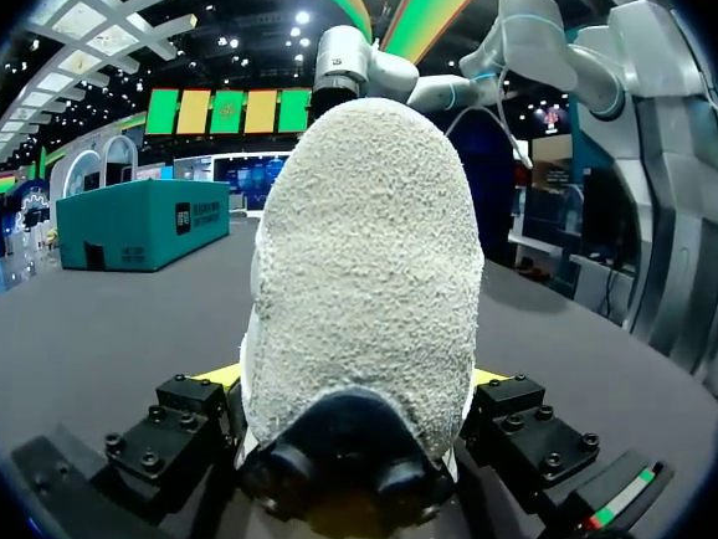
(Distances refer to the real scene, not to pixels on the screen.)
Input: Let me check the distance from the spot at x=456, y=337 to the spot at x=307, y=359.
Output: 3.8 centimeters
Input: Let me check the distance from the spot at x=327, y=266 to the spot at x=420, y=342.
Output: 2.9 centimeters
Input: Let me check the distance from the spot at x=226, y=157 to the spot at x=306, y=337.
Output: 624.2 centimeters
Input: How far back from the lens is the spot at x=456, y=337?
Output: 6.4 centimeters
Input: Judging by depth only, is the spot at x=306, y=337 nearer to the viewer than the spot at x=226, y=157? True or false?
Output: True
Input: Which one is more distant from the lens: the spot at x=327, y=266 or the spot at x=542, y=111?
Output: The spot at x=542, y=111
